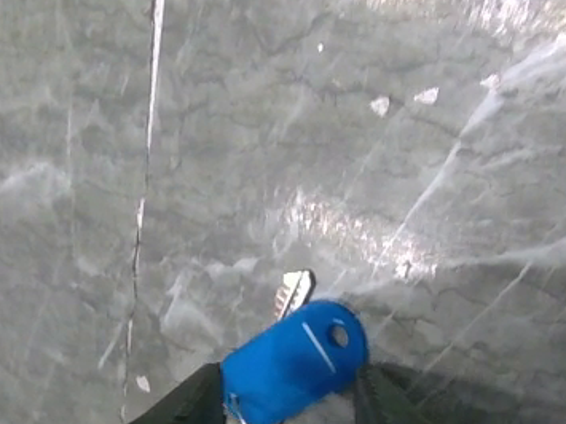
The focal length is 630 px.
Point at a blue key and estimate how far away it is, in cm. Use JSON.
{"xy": [297, 354], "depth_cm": 15.3}
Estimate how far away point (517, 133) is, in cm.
11.7
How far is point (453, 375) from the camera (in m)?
0.138
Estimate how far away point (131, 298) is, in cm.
19.7
